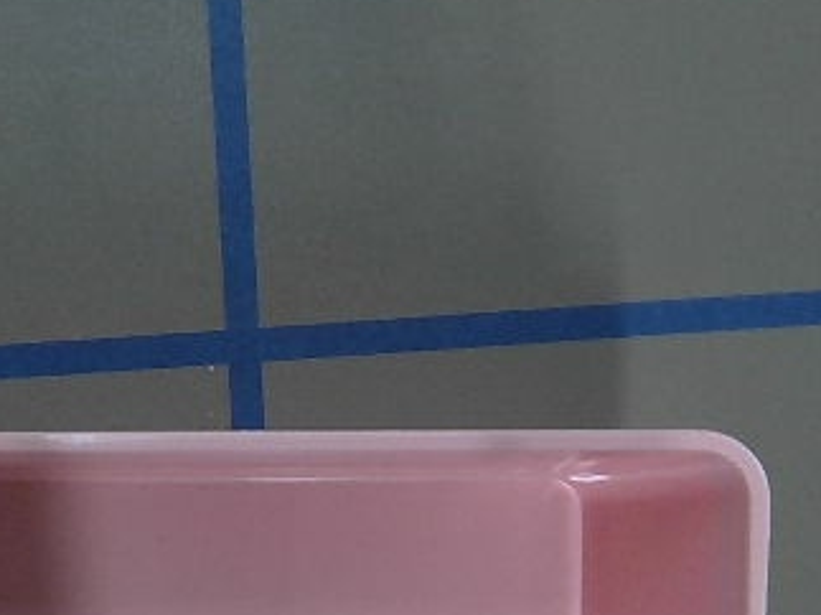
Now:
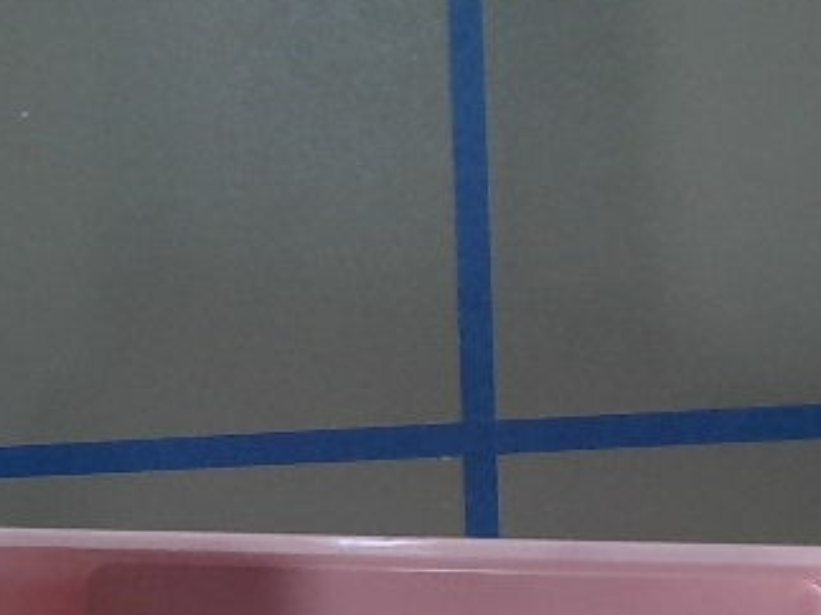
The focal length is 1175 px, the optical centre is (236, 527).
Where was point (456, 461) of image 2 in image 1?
[221, 369]
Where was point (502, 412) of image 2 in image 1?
[265, 320]
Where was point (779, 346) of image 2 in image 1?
[530, 251]
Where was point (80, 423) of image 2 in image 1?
out of view
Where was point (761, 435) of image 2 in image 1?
[514, 339]
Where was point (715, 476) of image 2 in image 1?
[472, 380]
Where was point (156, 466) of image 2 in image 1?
out of view
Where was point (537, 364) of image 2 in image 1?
[298, 270]
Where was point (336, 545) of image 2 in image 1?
[68, 441]
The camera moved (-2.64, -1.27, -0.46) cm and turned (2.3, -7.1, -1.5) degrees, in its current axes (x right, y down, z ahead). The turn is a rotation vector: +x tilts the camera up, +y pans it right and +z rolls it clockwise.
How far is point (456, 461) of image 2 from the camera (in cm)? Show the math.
Same point in image 1: (221, 369)
Lens distortion: small
With the camera's turn undone = (221, 369) rotated by (-2.3, 7.1, 1.5) degrees = (370, 418)
Shift in x = 370 - 456 = -86 px
Pixels from centre = 370 - 236 = 134 px
Depth = (focal length * move right - pixels from centre * move ahead) / shift = (1175 * (-2.64) - 134 * (-0.46)) / (-86) = (-3102 - (-61.64)) / (-86) = -3040.36 / (-86) = 35.4 cm
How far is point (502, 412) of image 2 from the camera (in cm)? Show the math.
Same point in image 1: (265, 320)
Lens distortion: small
With the camera's turn undone = (265, 320) rotated by (-2.3, 7.1, 1.5) degrees = (416, 369)
Shift in x = 416 - 502 = -86 px
Pixels from centre = 416 - 236 = 180 px
Depth = (focal length * move right - pixels from centre * move ahead) / shift = (1175 * (-2.64) - 180 * (-0.46)) / (-86) = (-3102 - (-82.8)) / (-86) = -3019.2 / (-86) = 35.1 cm
